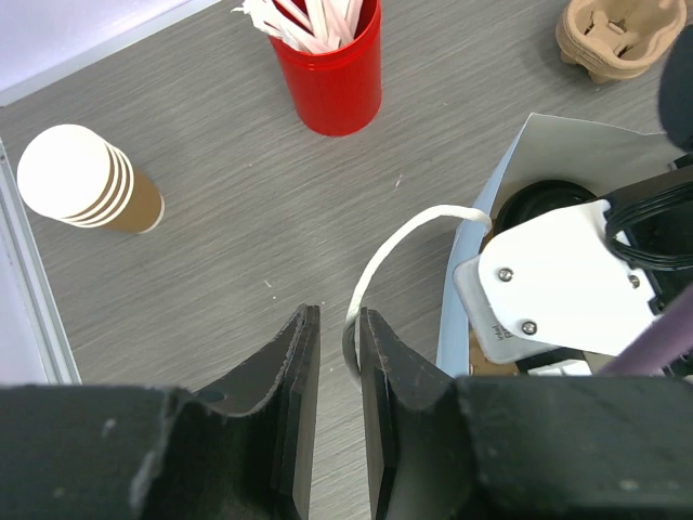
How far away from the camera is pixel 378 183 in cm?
49.2

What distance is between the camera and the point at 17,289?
53.0cm

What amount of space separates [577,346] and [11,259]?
642 millimetres

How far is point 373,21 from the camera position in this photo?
35.8cm

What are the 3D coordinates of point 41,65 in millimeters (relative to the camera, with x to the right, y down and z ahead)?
(-404, -260, 555)

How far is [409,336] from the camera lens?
0.462m

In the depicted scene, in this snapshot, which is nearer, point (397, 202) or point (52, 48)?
point (397, 202)

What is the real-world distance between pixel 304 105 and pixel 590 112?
32.7 centimetres

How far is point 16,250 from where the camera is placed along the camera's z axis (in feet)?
1.744

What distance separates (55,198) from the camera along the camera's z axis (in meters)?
0.376

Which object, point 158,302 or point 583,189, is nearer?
point 583,189

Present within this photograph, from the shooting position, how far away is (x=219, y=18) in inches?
21.45

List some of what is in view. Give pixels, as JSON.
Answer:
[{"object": "handle", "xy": [444, 212]}]

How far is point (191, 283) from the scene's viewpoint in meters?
0.492

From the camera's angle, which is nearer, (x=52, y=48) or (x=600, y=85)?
(x=600, y=85)

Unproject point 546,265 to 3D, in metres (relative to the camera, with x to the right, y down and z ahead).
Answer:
(0.072, 0.001, 0.153)

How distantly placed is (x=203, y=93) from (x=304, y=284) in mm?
275

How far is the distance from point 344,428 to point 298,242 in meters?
0.210
